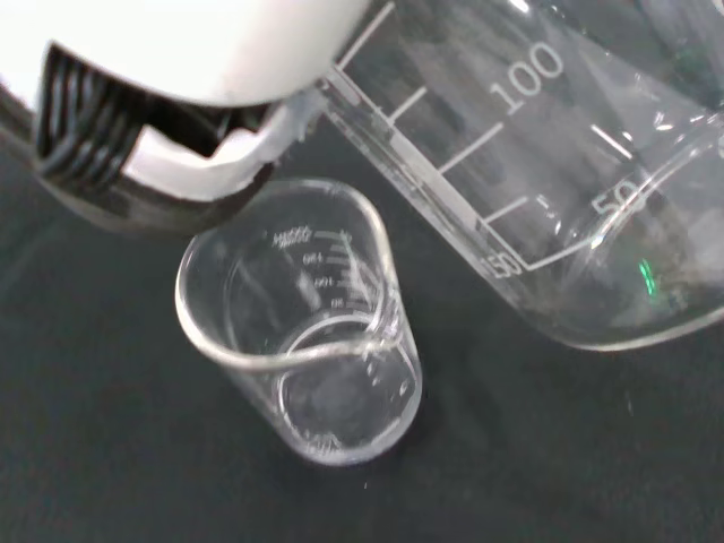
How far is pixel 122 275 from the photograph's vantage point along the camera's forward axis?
0.35m

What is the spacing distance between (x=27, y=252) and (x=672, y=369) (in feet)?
1.06

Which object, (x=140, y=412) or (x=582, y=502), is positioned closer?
(x=582, y=502)

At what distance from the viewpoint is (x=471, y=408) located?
0.28m

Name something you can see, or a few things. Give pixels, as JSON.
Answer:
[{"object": "held beaker", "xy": [566, 192]}]

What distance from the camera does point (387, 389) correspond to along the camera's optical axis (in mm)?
282

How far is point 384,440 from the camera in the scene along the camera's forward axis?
0.916 feet

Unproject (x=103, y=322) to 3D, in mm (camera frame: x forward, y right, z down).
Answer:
(340, -128, 25)

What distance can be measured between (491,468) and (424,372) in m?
0.05

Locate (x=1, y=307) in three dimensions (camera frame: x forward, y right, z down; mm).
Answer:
(358, -187, 18)

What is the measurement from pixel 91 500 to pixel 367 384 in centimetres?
12.6

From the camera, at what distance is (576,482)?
0.847 feet

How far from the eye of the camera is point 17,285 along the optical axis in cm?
36.4

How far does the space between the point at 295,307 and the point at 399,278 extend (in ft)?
0.18

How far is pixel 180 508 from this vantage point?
28.3cm

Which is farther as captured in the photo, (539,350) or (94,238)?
(94,238)

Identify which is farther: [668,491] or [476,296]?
[476,296]

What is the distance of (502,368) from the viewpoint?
0.29 m
